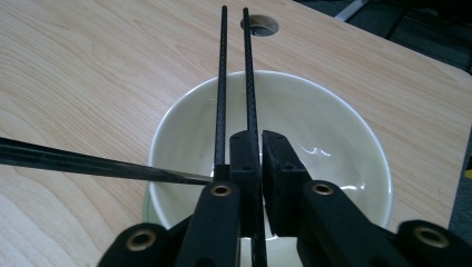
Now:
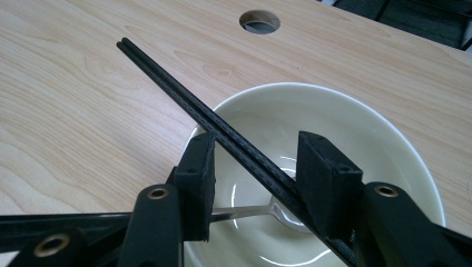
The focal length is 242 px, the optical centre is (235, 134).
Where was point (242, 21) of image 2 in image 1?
[243, 24]
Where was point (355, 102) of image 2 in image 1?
[327, 93]
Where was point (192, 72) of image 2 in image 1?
[189, 65]
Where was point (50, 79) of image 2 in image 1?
[59, 61]
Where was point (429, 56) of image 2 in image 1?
[418, 68]
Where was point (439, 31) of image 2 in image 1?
[447, 56]
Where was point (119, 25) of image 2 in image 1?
[128, 18]
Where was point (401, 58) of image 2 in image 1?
[391, 68]
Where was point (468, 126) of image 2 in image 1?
[447, 134]
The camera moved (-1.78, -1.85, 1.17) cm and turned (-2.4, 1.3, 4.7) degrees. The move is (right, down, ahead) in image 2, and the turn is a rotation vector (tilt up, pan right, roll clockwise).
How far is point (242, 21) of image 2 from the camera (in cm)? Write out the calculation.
In image 1: (243, 24)
Lens distortion: small
Corrected for the turn = (243, 24) rotated by (2.4, -1.3, -4.7) degrees = (228, 11)
Shift in x = 228 - 242 = -14 px
Pixels from centre = 228 - 235 = -7 px
Depth = (focal length * move right - pixels from centre * move ahead) / shift = (242 * (-1.78) - (-7) * 1.17) / (-14) = (-430.76 - (-8.19)) / (-14) = -422.57 / (-14) = 30.2 cm
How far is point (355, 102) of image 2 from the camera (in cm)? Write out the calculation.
In image 1: (327, 93)
Lens distortion: small
Corrected for the turn = (327, 93) rotated by (2.4, -1.3, -4.7) degrees = (317, 76)
Shift in x = 317 - 355 = -38 px
Pixels from centre = 317 - 235 = 82 px
Depth = (focal length * move right - pixels from centre * move ahead) / shift = (242 * (-1.78) - 82 * 1.17) / (-38) = (-430.76 - 95.94) / (-38) = -526.7 / (-38) = 13.9 cm
